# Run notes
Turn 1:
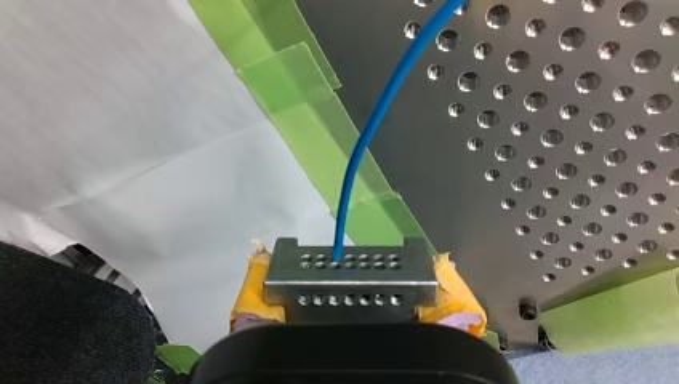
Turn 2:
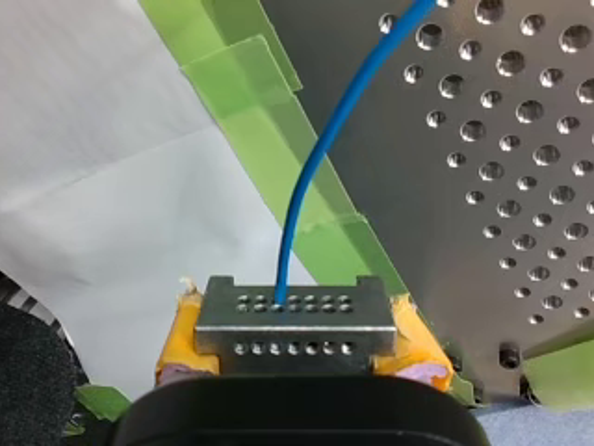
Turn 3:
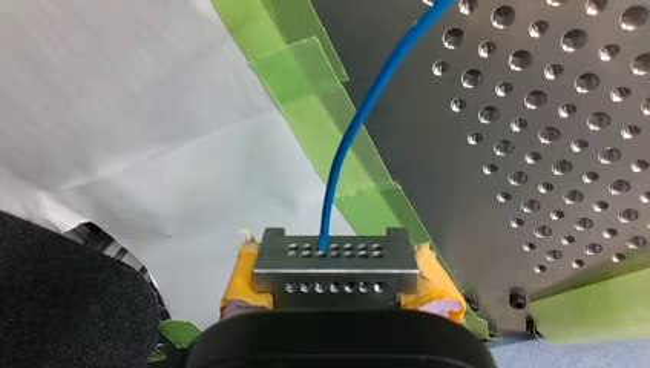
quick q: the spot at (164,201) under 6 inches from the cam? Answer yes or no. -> No.
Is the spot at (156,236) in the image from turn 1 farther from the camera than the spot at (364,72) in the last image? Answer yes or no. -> Yes.
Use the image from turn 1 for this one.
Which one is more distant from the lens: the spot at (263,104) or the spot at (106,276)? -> The spot at (106,276).
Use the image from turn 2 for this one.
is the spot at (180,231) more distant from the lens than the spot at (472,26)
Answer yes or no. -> Yes.
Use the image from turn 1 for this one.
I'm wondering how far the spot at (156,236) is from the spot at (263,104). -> About 6.7 inches.
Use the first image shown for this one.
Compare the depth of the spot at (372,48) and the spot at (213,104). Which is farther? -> The spot at (213,104).
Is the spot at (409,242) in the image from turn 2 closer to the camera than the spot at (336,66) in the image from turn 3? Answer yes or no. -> No.
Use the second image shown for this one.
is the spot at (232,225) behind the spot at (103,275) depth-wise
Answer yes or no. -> No.
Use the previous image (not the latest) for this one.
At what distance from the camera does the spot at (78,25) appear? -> About 9.0 inches.
